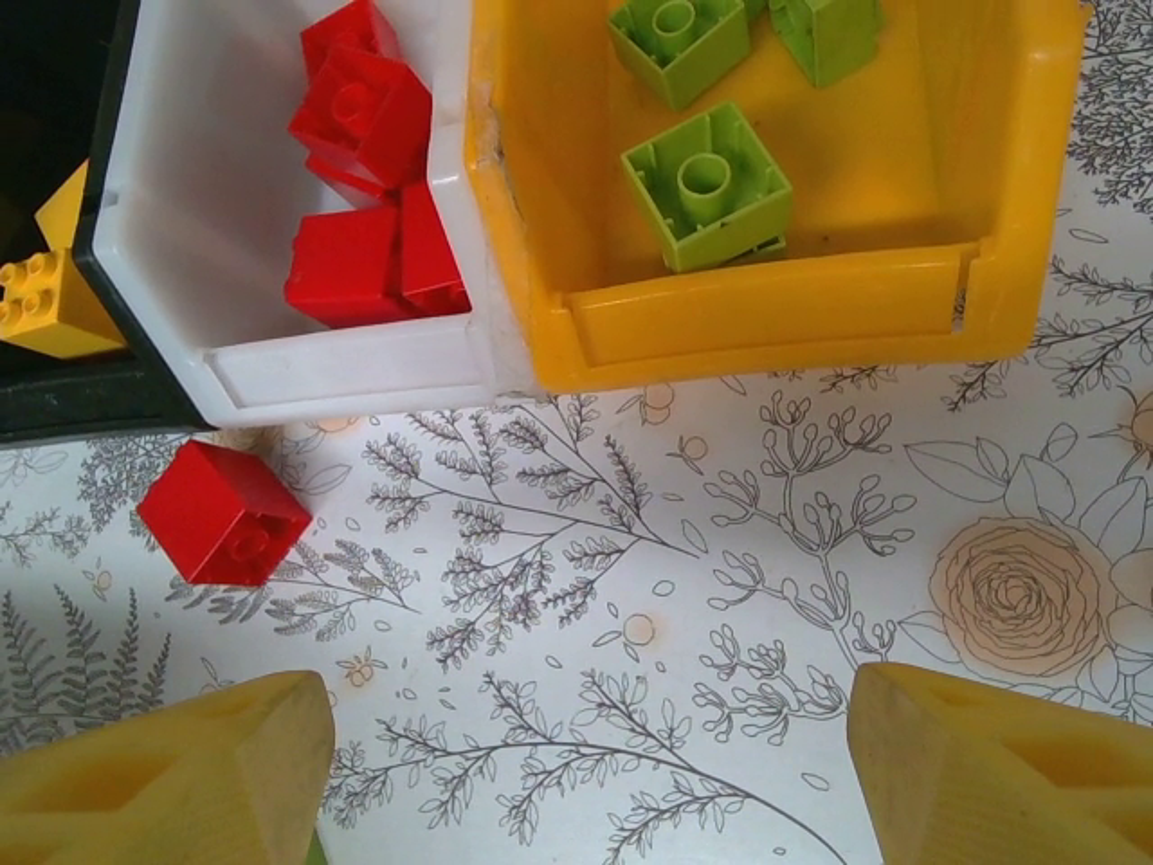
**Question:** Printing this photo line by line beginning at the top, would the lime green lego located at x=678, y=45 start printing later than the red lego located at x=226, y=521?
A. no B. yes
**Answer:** A. no

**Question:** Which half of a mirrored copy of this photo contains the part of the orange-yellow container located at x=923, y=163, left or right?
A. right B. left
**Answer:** B. left

